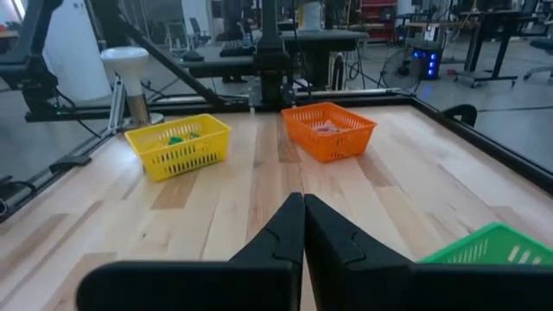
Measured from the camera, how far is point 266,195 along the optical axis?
1.291 feet

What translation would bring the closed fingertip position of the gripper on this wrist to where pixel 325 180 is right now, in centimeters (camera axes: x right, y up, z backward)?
(6.3, -1.8, -31.4)

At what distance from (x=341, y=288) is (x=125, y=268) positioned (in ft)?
0.15

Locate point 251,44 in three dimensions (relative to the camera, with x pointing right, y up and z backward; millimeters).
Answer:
(-116, 504, -1261)

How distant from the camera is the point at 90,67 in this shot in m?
3.50

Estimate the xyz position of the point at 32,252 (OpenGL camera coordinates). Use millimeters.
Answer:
(-273, -107, -311)

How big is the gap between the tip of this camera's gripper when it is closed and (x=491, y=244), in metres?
0.22

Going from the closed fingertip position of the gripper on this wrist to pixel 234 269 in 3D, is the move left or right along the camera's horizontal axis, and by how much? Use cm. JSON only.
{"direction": "left", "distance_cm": 1.6}

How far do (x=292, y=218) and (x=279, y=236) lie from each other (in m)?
0.01

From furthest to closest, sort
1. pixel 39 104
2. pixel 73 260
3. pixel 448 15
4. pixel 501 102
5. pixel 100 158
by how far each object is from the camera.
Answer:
pixel 448 15 > pixel 501 102 > pixel 39 104 > pixel 100 158 > pixel 73 260

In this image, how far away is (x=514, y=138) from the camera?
2522mm

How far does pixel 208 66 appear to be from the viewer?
1.12 metres

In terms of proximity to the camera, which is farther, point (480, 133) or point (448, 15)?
point (448, 15)

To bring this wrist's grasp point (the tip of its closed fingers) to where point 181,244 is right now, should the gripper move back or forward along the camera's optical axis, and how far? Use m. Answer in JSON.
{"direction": "forward", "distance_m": 0.205}

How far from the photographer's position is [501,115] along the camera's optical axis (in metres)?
3.06

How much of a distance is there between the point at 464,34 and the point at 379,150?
18.472 feet

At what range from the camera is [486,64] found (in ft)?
15.02

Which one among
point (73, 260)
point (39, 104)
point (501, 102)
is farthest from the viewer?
point (501, 102)

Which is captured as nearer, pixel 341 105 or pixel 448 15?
pixel 341 105

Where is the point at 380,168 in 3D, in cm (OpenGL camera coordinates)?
(16.7, -1.9, -45.1)

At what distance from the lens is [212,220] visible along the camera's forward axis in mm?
350

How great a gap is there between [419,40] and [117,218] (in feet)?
17.60

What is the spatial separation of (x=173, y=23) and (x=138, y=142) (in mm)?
4433

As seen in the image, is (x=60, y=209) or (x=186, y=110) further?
(x=186, y=110)

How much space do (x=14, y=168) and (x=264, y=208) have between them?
2910mm

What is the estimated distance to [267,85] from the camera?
0.71 meters

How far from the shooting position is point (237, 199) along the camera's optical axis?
390mm
